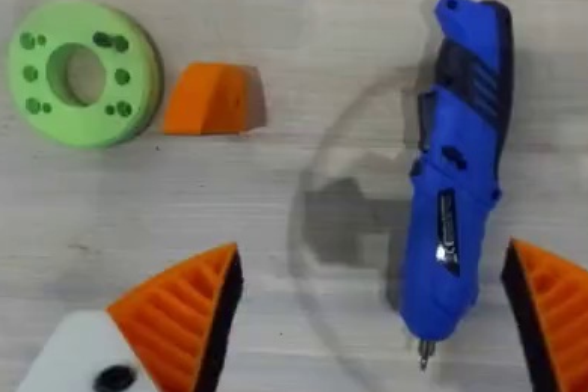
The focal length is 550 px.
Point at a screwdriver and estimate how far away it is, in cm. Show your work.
Position in the image: (456, 183)
Edges: (437, 341), (477, 0)
Size in the image = sqrt((477 - 437)^2 + (341 - 0)^2) = 343 px
Physical size: about 19.9 cm
Depth = focal length * physical size / size in the image = 550 * 19.9 / 343 = 31.9 cm
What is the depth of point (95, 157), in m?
0.36
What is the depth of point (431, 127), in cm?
32.0
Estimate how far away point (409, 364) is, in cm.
38.4
